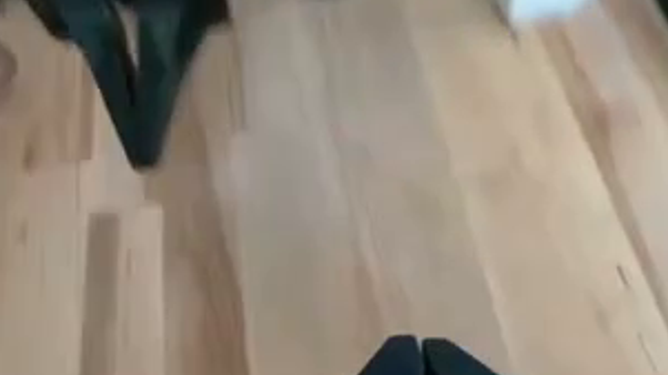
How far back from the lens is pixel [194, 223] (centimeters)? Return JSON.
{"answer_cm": 43.3}
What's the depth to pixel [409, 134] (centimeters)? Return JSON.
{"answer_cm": 46.8}
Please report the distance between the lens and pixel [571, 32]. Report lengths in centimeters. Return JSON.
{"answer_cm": 52.0}
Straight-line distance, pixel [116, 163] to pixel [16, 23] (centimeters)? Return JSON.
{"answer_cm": 17.0}
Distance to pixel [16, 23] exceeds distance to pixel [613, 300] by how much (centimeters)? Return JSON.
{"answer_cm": 16.9}
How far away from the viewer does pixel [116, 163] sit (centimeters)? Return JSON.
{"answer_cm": 46.6}
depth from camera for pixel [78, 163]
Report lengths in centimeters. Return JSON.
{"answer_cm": 46.7}
